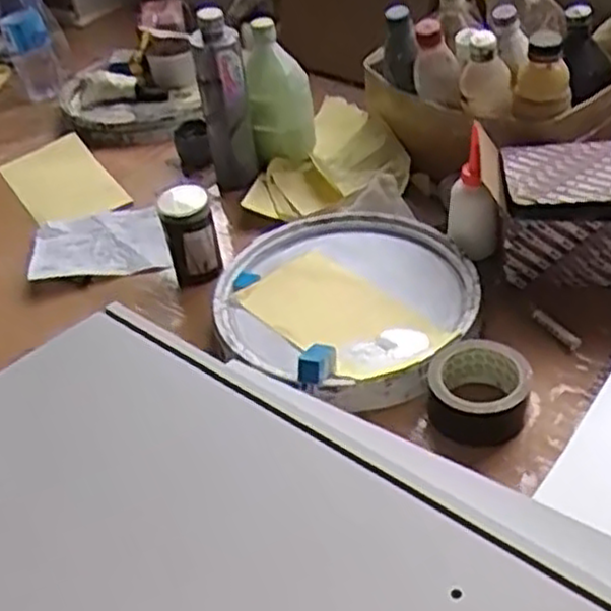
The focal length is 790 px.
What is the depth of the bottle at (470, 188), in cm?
89.6
